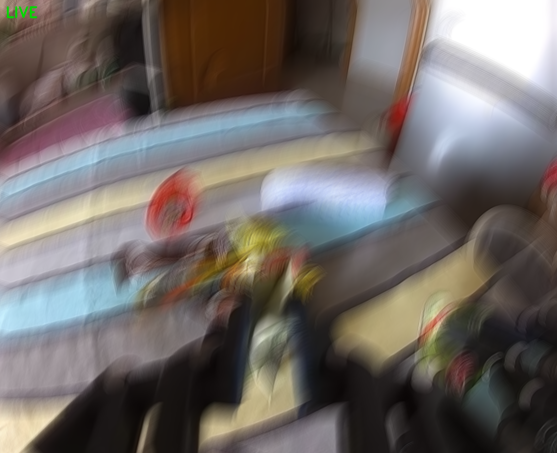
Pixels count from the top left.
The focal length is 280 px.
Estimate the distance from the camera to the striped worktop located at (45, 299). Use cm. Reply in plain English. Somewhere near 16.3 cm.
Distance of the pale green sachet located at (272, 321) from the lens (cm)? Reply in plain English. About 12.1 cm from the camera.
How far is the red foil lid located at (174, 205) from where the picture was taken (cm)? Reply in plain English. Close to 21.4 cm.
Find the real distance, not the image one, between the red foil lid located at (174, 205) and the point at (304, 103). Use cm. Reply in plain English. About 31.6 cm, straight-line.
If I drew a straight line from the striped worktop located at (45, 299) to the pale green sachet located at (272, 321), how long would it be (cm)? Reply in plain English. 19.0 cm
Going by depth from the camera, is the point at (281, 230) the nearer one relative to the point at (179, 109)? yes
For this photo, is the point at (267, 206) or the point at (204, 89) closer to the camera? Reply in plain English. It looks like the point at (267, 206) is nearer.
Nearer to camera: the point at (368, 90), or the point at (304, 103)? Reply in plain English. The point at (304, 103) is the nearer one.
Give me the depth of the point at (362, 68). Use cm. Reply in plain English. Somewhere near 222.4 cm.
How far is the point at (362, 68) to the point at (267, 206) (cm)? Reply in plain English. Close to 256.7 cm.
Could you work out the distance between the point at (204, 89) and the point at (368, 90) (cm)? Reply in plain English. Straight line: 150.1 cm.
